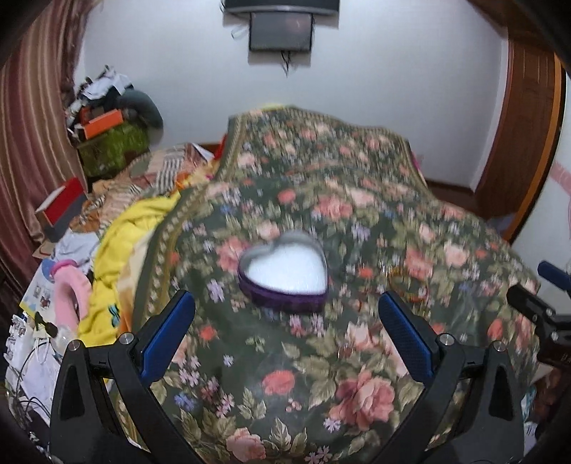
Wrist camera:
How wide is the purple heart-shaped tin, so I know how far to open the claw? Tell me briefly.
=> 9.5 cm wide.
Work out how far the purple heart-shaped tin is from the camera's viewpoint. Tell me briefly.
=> Estimated at 23.3 cm.
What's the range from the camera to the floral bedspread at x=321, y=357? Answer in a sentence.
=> That's 17.8 cm.
